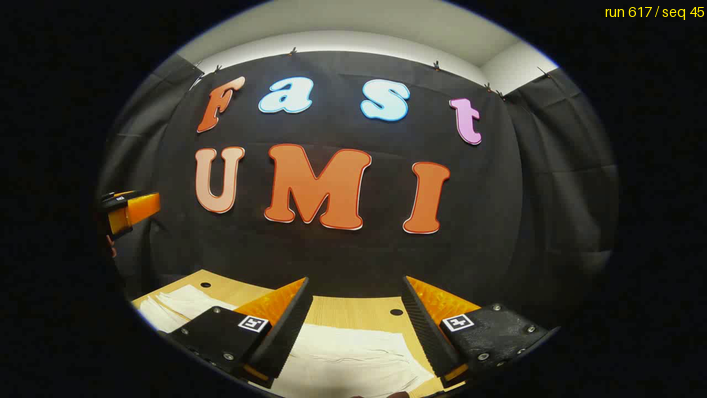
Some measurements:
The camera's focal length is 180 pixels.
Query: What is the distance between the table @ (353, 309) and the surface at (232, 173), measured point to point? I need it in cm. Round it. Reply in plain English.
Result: That's roughly 74 cm.
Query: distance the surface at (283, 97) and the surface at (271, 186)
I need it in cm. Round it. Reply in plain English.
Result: The distance is about 39 cm.
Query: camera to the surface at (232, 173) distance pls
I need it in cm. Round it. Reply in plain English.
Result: Roughly 52 cm.
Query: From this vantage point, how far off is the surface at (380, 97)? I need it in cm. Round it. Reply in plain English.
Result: I'd say 55 cm.
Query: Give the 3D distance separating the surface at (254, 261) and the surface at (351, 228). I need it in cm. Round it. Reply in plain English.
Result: About 42 cm apart.
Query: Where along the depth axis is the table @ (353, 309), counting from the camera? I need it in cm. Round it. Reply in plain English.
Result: Close to 58 cm.
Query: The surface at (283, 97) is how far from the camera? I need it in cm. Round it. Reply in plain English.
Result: Roughly 52 cm from the viewpoint.
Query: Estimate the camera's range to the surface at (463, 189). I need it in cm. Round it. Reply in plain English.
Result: 62 cm, roughly.
